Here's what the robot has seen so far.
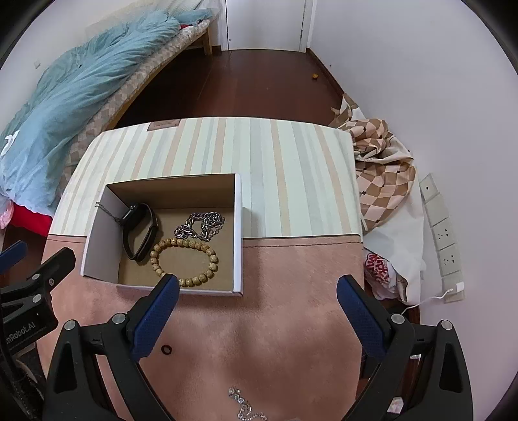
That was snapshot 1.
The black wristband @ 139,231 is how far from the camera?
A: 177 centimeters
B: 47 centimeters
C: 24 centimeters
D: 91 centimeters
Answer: C
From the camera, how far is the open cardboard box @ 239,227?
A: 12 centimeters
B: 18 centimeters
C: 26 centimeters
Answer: B
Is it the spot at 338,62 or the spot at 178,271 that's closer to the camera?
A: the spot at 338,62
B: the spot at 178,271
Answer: B
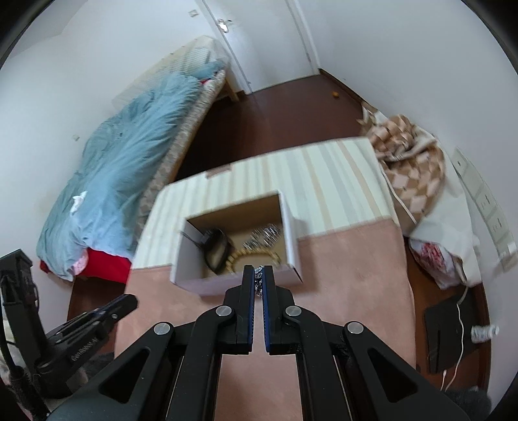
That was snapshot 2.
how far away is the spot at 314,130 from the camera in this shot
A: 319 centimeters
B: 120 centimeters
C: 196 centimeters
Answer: B
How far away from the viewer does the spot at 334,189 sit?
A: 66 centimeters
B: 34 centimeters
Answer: B
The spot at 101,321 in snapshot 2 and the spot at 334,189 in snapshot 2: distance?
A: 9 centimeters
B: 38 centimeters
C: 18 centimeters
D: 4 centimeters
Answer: B
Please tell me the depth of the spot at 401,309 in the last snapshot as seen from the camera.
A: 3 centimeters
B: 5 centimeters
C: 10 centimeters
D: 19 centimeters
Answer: D
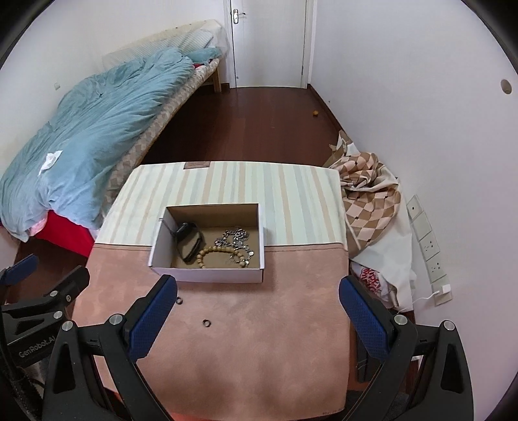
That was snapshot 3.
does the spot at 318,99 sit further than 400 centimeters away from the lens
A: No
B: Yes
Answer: A
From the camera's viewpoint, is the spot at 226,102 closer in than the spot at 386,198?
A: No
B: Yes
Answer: A
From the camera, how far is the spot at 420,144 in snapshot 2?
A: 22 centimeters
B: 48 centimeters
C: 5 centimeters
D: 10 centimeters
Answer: B
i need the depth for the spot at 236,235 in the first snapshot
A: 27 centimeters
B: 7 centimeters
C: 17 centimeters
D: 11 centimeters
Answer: C
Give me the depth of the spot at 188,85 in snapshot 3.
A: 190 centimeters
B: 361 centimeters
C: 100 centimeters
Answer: C
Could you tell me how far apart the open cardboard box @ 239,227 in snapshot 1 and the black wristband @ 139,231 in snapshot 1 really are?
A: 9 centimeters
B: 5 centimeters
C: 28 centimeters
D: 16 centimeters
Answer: D
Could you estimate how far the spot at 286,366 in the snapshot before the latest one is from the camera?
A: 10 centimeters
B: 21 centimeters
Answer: B
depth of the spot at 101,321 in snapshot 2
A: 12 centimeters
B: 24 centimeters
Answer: A
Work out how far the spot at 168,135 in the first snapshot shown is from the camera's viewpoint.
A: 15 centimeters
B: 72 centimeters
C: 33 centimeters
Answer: C
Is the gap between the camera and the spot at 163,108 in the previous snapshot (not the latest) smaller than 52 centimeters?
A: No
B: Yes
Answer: A
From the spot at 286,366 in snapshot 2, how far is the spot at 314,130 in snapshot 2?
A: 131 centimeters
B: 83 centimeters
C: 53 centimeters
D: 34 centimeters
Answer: A
